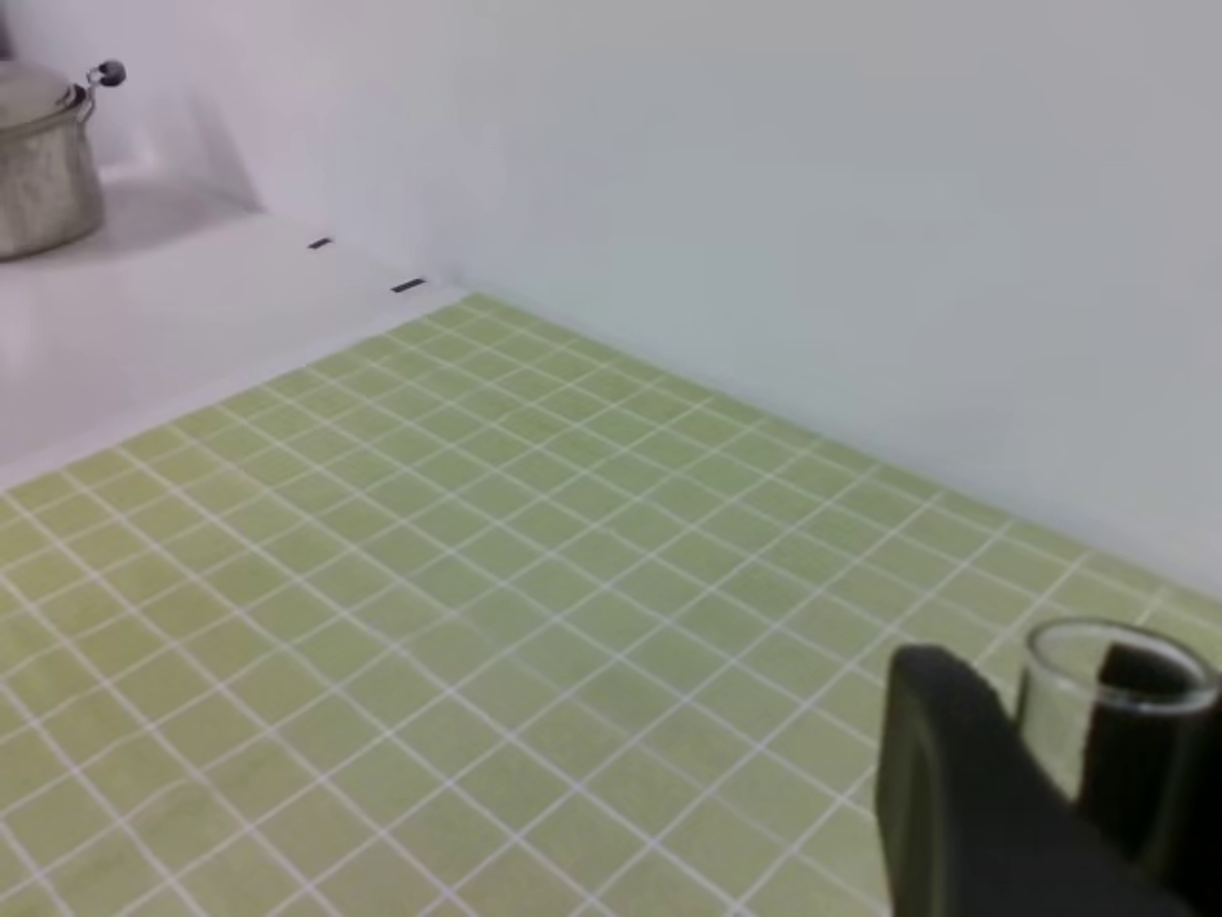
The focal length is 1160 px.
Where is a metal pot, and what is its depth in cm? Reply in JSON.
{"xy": [39, 155], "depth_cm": 111.1}
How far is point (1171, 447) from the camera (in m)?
0.638
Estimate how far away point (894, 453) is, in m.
0.769
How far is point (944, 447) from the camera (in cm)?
74.2
